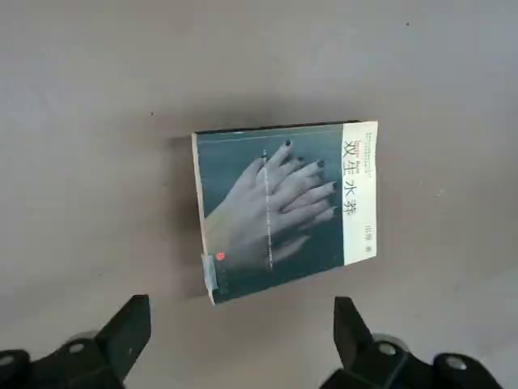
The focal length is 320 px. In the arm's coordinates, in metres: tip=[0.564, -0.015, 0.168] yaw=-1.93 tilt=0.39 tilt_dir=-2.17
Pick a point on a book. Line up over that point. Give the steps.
Book: pixel (286, 192)
Spot straight below the gripper: (189, 214)
Gap right in the image ≈ 0.096 m
Gap up in the image ≈ 0.019 m
Image right, in the arm's axes = (cos(yaw), sin(yaw)) = (cos(-1.93), sin(-1.93)) = (-0.352, -0.936)
Image up, in the arm's axes = (-sin(yaw), cos(yaw)) = (0.936, -0.352)
Move = gap right · image right + gap up · image up = 0.096 · (-0.352, -0.936) + 0.019 · (0.936, -0.352) = (-0.016, -0.097) m
New position = tip + move = (0.564, -0.015) + (-0.016, -0.097) = (0.548, -0.112) m
Distance to move = √((-0.016)² + (-0.097)²) = 0.098 m
Already lined up (within 0.02 m)? 0.098 ≥ 0.02, so no
